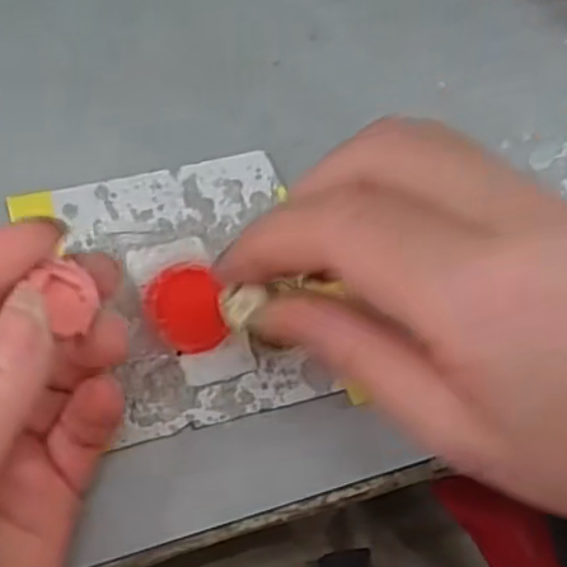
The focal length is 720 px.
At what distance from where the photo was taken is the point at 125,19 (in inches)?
10.41

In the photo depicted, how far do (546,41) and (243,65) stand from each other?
4.84 inches

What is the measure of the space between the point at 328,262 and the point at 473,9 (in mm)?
174

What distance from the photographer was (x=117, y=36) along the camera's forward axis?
0.26 m

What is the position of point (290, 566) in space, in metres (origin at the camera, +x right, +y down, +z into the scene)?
(0.002, 0.130, 0.319)

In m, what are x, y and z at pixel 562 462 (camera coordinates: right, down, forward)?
(0.063, 0.043, 0.177)

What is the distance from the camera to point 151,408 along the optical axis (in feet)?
0.76

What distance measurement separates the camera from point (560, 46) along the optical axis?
1.043 ft

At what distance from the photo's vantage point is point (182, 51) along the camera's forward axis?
26.7 cm

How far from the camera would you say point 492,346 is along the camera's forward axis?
0.17 m

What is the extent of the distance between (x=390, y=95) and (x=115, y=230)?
4.58 inches

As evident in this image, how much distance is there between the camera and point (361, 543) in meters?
0.37

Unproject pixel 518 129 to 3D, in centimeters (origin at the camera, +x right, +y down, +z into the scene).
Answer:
(8.5, -5.5, 30.3)

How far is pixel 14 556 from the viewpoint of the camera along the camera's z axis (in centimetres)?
18.4

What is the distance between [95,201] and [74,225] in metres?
0.01

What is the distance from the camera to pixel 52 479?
0.20 m
